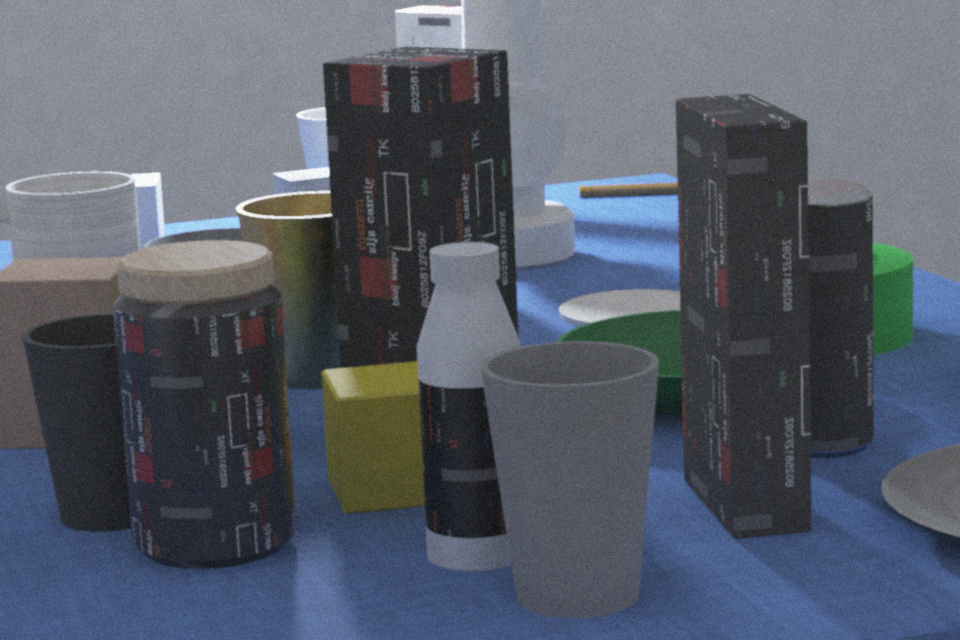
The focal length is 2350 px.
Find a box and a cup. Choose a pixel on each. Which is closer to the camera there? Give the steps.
Box: pixel (413, 186), depth: about 120.0 cm
Cup: pixel (573, 470), depth: about 95.0 cm
Comparison: 95.0 < 120.0
Answer: cup
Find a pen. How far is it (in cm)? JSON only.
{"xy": [628, 190], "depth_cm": 189.2}
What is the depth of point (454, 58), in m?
1.210
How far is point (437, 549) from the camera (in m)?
1.041
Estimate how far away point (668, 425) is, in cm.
124.6
